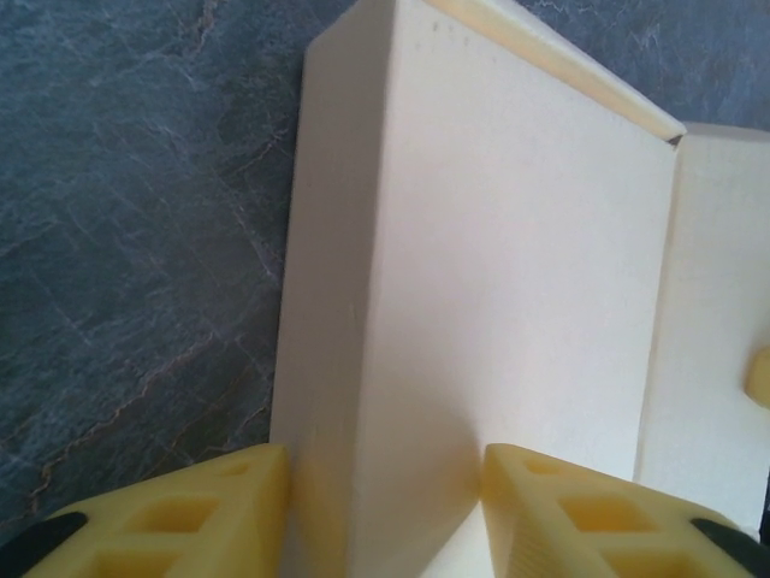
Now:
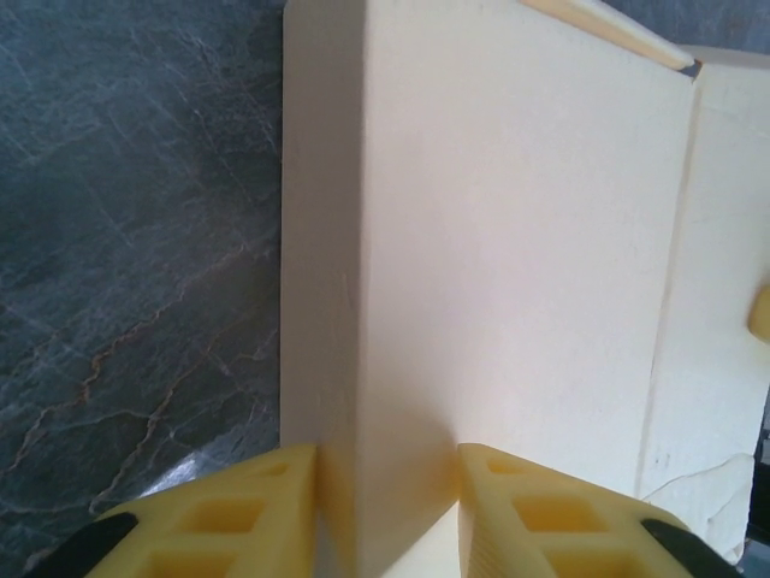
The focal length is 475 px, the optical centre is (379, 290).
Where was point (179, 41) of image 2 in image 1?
[145, 131]
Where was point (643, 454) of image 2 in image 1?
hidden
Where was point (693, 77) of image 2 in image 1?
[675, 145]
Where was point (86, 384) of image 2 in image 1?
[34, 495]
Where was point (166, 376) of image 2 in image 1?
[126, 477]
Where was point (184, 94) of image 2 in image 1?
[150, 184]
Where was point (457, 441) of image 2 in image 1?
moved
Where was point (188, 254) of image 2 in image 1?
[152, 347]
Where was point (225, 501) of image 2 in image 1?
on the gripper
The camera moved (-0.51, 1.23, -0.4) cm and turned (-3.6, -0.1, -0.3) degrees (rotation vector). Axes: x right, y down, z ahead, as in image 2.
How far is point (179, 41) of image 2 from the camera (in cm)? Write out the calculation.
In image 1: (145, 131)
Lens distortion: small
With the camera's turn undone = (145, 131) rotated by (3.6, 0.1, 0.3) degrees = (141, 96)
Parallax in y = 96 - 41 = 55 px
Pixels from centre = 96 - 290 = -194 px
Depth = (focal length × move down - pixels from centre × move ahead) / parallax = (475 × 1.23 - (-194) × (-0.4)) / 55 = (584.25 - 77.6) / 55 = 506.65 / 55 = 9.2 cm
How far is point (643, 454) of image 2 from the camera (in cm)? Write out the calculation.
In image 1: hidden, so can't triangulate
Depth ≈ 15.7 cm
